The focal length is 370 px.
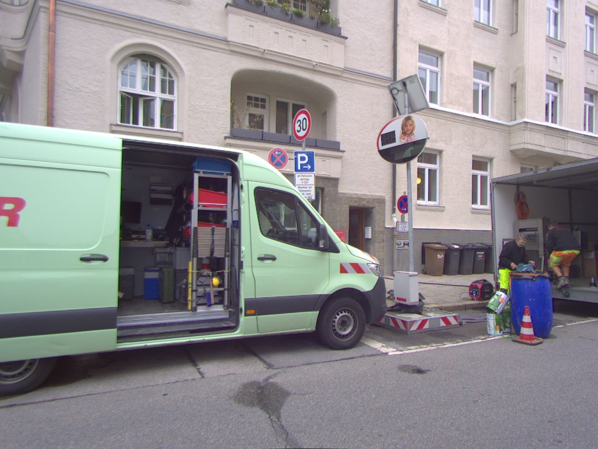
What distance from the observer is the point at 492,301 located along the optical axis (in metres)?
5.81

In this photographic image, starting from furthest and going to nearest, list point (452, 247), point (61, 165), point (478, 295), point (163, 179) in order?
point (452, 247) → point (478, 295) → point (163, 179) → point (61, 165)

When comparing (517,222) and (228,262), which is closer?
(228,262)

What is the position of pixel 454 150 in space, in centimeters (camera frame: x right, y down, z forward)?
(597, -272, 1401)

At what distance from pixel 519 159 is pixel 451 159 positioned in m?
4.02

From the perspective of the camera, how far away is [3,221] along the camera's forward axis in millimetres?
3490

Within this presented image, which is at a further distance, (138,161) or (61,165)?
(138,161)

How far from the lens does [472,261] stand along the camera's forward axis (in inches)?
525

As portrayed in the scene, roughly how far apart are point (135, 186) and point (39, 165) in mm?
1927

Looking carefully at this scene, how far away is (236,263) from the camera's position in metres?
4.49

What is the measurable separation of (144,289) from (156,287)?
380 mm

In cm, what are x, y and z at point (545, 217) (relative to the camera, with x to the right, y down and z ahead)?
(556, -15, 817)

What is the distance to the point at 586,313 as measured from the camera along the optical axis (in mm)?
6971

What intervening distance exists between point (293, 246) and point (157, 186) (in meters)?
2.43

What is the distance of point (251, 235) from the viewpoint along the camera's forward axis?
4.52 m

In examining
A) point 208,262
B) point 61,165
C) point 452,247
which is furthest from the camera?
point 452,247

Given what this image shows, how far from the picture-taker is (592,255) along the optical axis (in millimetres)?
8834

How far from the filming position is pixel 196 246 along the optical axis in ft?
15.2

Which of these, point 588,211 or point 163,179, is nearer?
point 163,179

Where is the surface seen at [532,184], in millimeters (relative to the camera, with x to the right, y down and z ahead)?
(6004, -990, 9333)

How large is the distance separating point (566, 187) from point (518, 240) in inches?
153

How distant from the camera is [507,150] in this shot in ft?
50.1

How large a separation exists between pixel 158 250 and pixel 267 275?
2.11 meters
